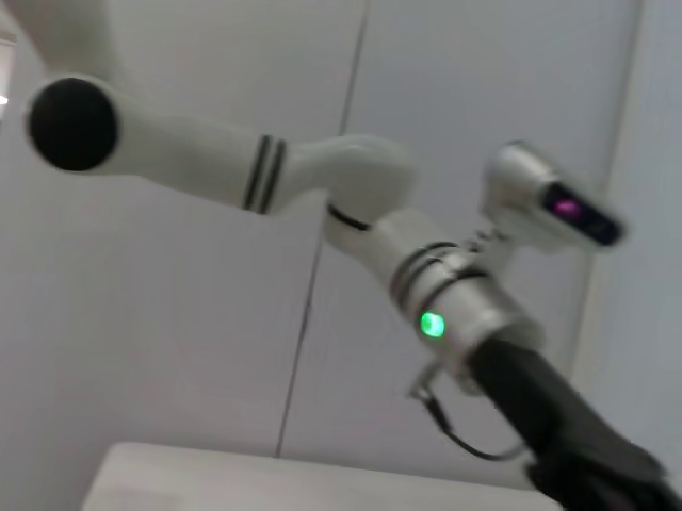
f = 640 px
**What is the distance between the camera and pixel <13, 212>, in millimetres?**
The depth is 693 mm.

**Let me know the depth of pixel <180, 327>. (Unit: millimetres)**
About 735 mm.

**how far pixel <564, 290> from pixel <335, 452>
(Unit: millimetres)**
About 352 mm apart.

**Camera distance of pixel <270, 476>, in millimetres?**
Close to 699 mm.

**What's the range from the camera to pixel <655, 168>, in millimetres?**
Approximately 764 mm.

**Estimate the true distance between pixel <322, 136> and pixel <270, 476>. (Unit: millimetres)**
Best guess: 383 mm.

